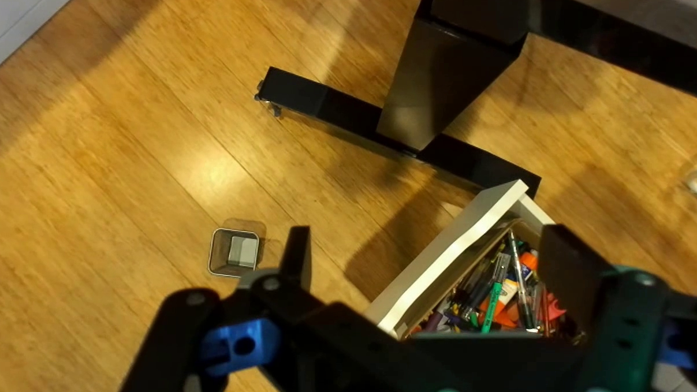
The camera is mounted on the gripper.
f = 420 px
<question>Distance of point (260, 350) from the lens in centimetres?</question>
<answer>11.6 cm</answer>
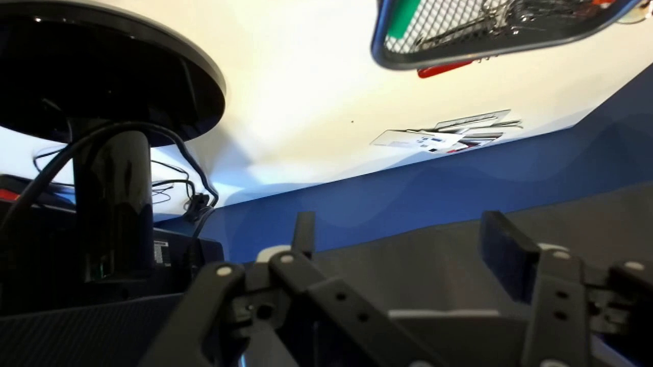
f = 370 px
<question>Distance of point (493, 185) from the lens in centimetres?</question>
<answer>67.7 cm</answer>
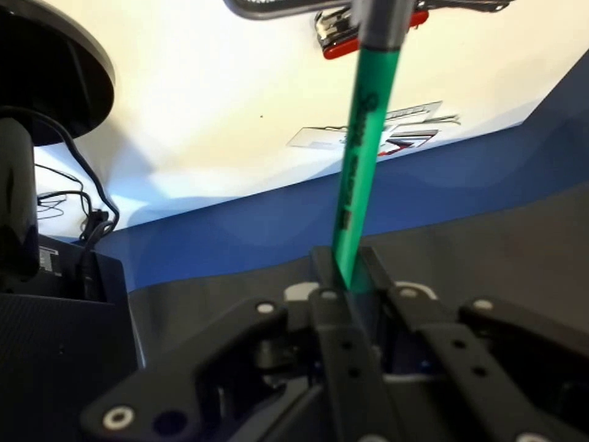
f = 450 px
<question>Distance of point (297, 53) from the lens in centimetres?</question>
<answer>40.6 cm</answer>
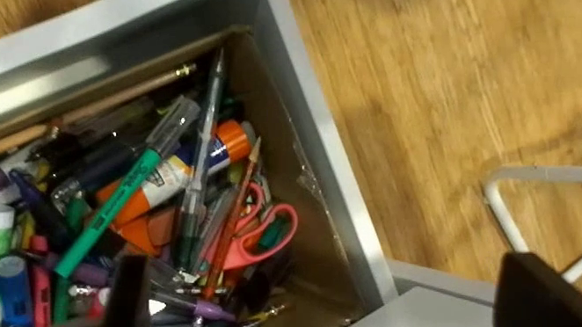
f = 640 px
<question>Distance of point (537, 93) from the lens in centimetres?</question>
<answer>108.0 cm</answer>
